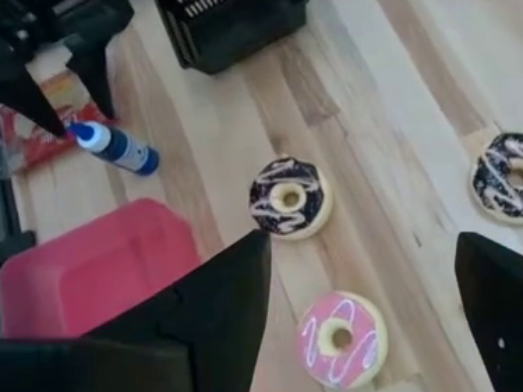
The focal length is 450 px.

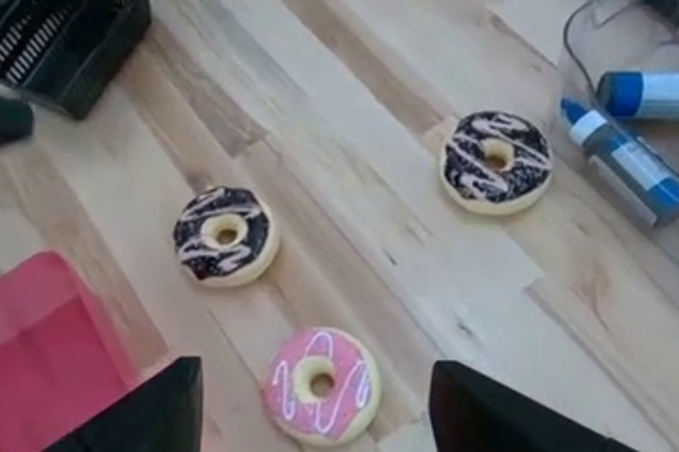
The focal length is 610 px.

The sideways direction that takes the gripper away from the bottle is left.
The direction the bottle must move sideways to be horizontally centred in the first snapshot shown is right.
